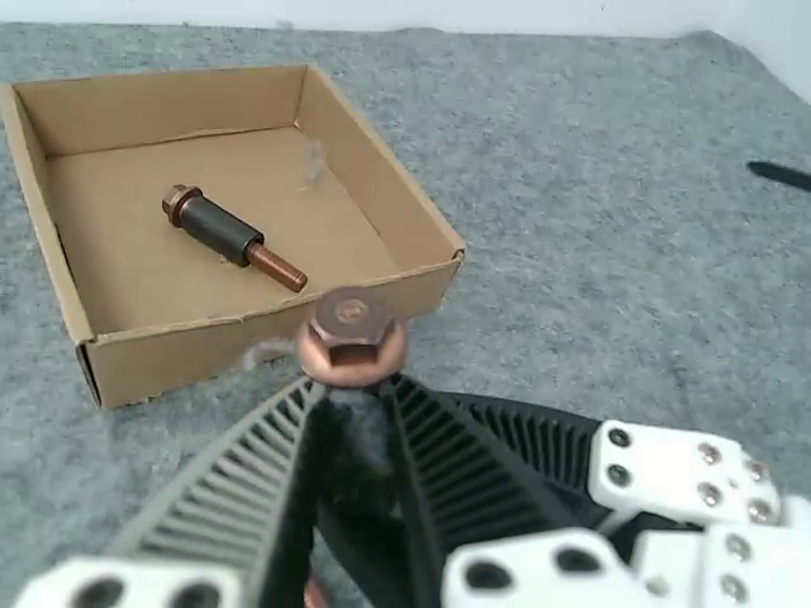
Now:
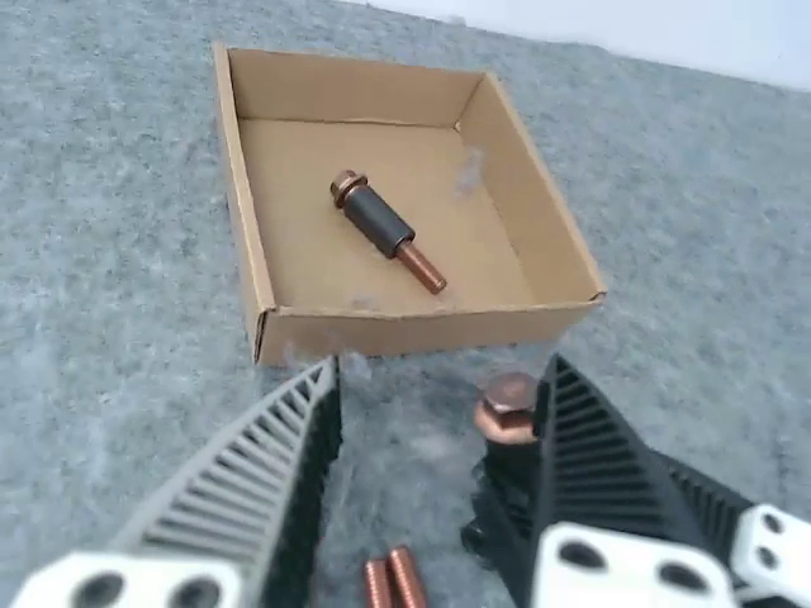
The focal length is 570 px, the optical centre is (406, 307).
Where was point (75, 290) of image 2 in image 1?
out of view
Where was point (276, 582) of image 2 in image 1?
on the gripper
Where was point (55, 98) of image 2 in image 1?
out of view
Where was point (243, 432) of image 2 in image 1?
on the gripper
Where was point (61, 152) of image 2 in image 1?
out of view
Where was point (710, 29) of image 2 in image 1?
out of view
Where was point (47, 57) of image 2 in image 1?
out of view
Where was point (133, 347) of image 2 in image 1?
out of view
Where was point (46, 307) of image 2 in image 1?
out of view
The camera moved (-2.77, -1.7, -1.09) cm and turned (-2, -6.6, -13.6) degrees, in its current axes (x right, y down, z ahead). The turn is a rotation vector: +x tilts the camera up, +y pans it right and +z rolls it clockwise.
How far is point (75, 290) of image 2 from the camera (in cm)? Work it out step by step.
Same point in image 1: out of view, so can't triangulate
Depth by eye ≈ 21.9 cm
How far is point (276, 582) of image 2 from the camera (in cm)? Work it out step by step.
Same point in image 1: it moves with the camera, so can't triangulate
Depth by eye ≈ 7.8 cm
